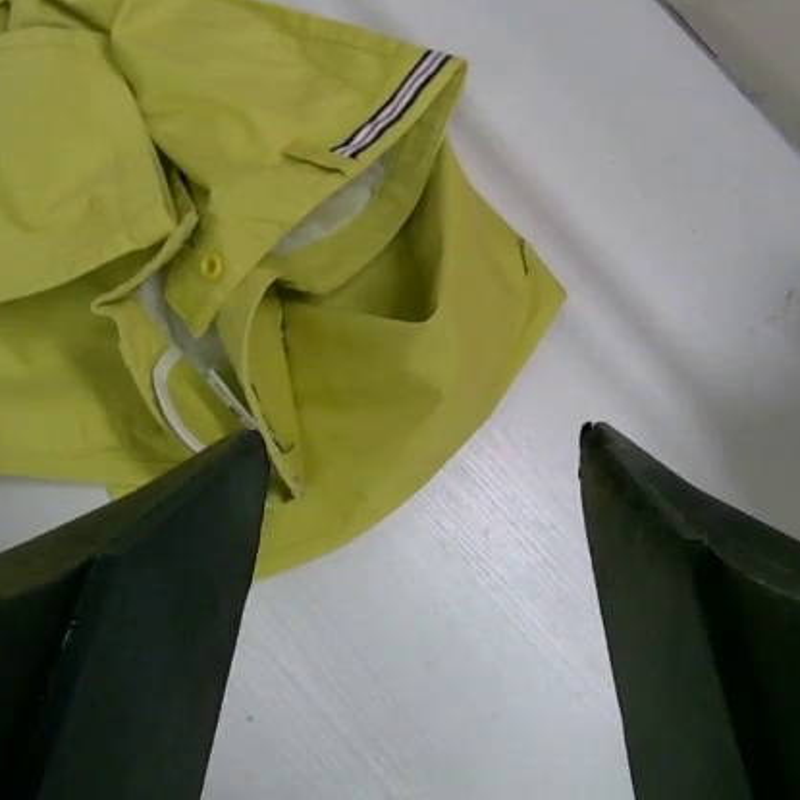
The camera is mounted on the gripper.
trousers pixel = <80, 164>
